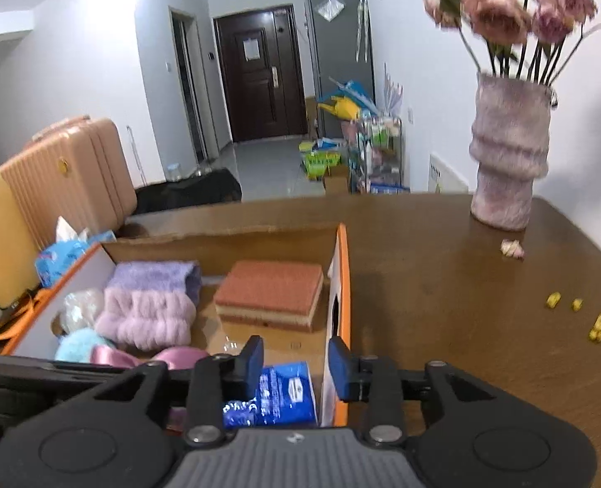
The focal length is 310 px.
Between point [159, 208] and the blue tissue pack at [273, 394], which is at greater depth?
point [159, 208]
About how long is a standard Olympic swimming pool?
A standard Olympic swimming pool is 50 metres long.
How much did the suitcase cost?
Can't tell from the photo.
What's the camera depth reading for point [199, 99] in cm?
~356.6 cm
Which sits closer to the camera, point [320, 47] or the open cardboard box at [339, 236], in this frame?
the open cardboard box at [339, 236]
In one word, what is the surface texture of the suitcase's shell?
Ridged
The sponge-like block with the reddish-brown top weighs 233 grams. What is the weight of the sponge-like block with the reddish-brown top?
It weighs 233 grams.
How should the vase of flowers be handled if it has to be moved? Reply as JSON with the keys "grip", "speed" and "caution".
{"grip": "hold firmly around the body of the vase", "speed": "slow", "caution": "keep it upright and avoid knocking the flowers"}
